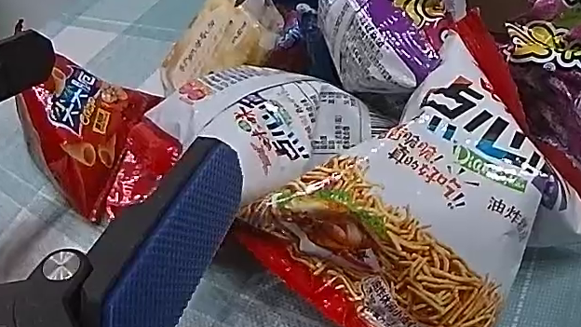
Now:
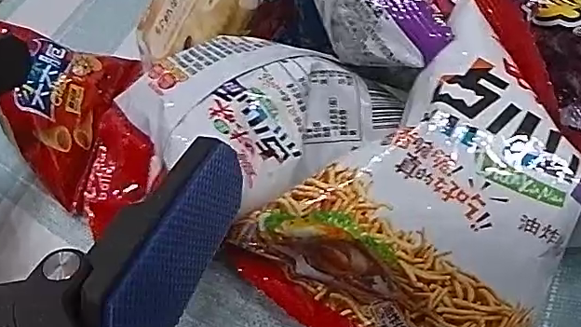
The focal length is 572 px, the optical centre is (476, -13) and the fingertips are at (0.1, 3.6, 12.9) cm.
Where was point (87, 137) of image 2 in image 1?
[110, 155]
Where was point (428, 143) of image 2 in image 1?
[416, 136]
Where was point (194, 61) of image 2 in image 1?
[220, 80]
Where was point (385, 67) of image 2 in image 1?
[384, 92]
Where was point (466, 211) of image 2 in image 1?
[444, 191]
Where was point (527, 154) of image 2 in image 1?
[496, 148]
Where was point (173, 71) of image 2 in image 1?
[202, 87]
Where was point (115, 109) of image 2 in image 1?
[145, 121]
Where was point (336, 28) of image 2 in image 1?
[344, 60]
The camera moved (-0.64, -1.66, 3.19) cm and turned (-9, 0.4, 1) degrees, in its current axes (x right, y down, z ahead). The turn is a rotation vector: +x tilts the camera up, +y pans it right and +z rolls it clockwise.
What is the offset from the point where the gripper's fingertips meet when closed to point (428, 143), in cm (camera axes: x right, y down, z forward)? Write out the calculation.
Same point in image 1: (416, 136)
Lens distortion: small
With the camera's turn undone = (416, 136) rotated by (9, -0.4, -1) degrees = (415, 44)
Disparity in y = 44 - 143 = -99 px
Pixels from centre = 44 - (-13) = 57 px
Depth = (focal length * move down - pixels from centre * move ahead) / disparity = (572 * (-1.66) - 57 * 3.19) / (-99) = (-949.52 - 181.83) / (-99) = -1131.35 / (-99) = 11.4 cm
Right of the camera = (x - centre x) * depth / focal length = (428 - 476) * 11.4 / 572 = -1.0 cm
Down from the camera = (y - centre y) * depth / focal length = (143 - (-13)) * 11.4 / 572 = 3.1 cm
Offset = (right, down, depth) - fingertips = (-1.0, 3.1, 11.4) - (0.1, 3.6, 12.9) = (-1.1, -0.5, -1.5) cm
Would the fingertips close on that exact spot? yes
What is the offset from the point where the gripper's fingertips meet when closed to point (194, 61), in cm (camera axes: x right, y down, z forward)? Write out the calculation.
Same point in image 1: (220, 80)
Lens distortion: large, but it mostly cancels out here
With the camera's turn undone = (220, 80) rotated by (9, -0.4, -1) degrees = (220, -6)
Disparity in y = -6 - 61 = -67 px
Pixels from centre = -6 - (-13) = 7 px
Depth = (focal length * move down - pixels from centre * move ahead) / disparity = (572 * (-1.66) - 7 * 3.19) / (-67) = (-949.52 - 22.33) / (-67) = -971.85 / (-67) = 14.5 cm
Right of the camera: about -7.9 cm
Down from the camera: about 2.1 cm
Offset = (right, down, depth) - fingertips = (-7.9, 2.1, 14.5) - (0.1, 3.6, 12.9) = (-8.0, -1.5, 1.6) cm
Would the fingertips close on that exact spot? no
